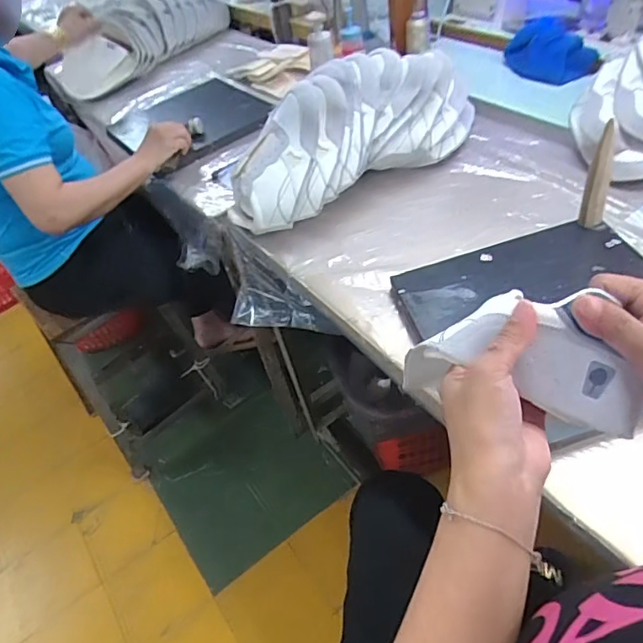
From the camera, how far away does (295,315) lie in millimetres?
986

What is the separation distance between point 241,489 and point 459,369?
1.19 metres

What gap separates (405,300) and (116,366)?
1.17 meters

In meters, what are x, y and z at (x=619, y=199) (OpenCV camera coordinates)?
(0.429, -0.176, 0.765)

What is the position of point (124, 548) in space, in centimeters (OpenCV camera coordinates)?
(-47.7, 54.8, 128.6)

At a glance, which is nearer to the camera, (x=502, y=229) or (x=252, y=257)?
(x=502, y=229)

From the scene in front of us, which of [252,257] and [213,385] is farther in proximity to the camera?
[213,385]

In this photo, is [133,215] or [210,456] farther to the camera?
[210,456]

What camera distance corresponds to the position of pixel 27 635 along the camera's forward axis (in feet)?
3.88

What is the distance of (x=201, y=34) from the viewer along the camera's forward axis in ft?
5.12

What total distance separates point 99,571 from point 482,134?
49.88 inches

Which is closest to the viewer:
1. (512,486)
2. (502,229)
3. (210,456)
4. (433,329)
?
(512,486)

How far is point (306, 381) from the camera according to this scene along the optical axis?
4.408 ft

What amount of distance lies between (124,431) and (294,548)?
0.52 m

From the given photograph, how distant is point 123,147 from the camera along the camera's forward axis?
1.15 metres

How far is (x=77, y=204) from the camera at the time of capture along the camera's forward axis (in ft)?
3.04

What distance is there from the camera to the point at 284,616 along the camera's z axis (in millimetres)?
1136

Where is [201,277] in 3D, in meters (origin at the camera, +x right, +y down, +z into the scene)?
(-0.238, -0.088, 1.055)

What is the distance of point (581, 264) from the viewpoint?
0.68m

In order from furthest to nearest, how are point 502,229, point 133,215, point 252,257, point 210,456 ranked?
point 210,456 > point 133,215 > point 252,257 > point 502,229

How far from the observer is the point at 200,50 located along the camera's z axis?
1.54m

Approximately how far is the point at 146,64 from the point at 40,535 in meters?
1.27

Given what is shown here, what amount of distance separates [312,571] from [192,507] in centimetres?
36.9
